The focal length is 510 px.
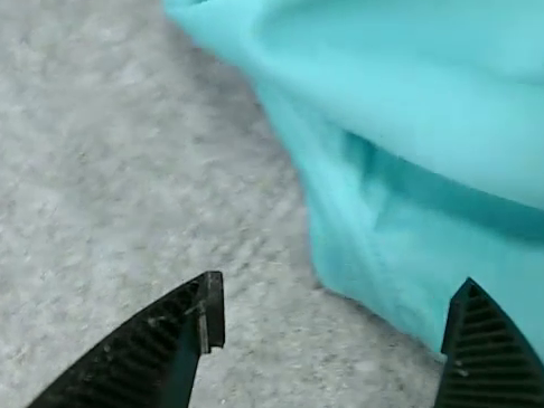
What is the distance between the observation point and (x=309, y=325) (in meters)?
0.192

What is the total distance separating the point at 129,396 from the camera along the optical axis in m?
0.088

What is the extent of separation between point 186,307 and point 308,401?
101 mm

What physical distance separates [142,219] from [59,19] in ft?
0.253

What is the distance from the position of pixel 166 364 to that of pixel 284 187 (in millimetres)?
99

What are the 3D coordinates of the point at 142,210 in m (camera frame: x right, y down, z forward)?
(-0.048, 0.003, 0.188)

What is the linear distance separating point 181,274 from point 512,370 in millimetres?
126

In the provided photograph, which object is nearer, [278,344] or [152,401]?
[152,401]

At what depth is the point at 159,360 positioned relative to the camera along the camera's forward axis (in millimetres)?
97

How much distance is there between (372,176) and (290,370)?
80mm

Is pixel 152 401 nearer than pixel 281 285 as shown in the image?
Yes

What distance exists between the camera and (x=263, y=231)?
0.187 m

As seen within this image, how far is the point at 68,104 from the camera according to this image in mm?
182

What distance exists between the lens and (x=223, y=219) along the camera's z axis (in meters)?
0.187

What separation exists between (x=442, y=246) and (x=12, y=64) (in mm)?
164

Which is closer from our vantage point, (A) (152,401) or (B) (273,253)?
(A) (152,401)

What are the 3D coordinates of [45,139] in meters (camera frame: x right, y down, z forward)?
(-0.084, -0.024, 0.185)

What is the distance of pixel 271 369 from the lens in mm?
194

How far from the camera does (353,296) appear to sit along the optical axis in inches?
7.35

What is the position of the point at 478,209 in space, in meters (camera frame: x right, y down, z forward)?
(0.068, 0.002, 0.173)

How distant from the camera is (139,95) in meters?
0.181
